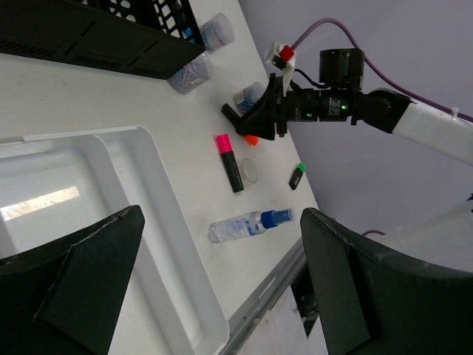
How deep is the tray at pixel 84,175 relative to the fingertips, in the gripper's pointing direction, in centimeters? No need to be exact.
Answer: 11 cm
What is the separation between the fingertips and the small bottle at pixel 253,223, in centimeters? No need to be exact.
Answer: 24 cm
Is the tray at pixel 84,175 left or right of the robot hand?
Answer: left
